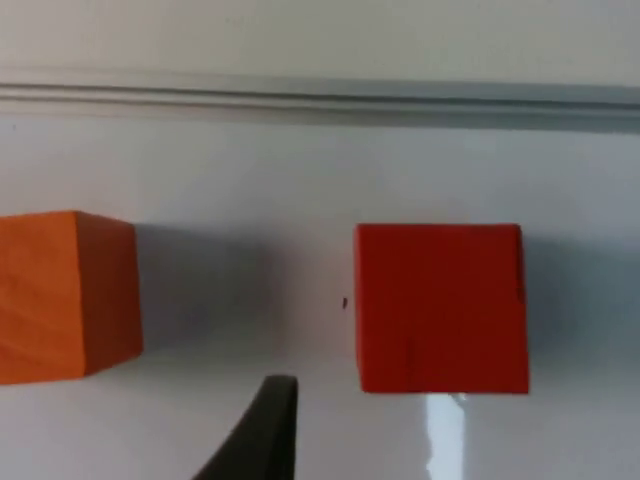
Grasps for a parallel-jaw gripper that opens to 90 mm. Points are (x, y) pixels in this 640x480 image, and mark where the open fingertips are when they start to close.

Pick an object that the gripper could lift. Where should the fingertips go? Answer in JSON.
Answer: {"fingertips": [[326, 306], [534, 300]]}

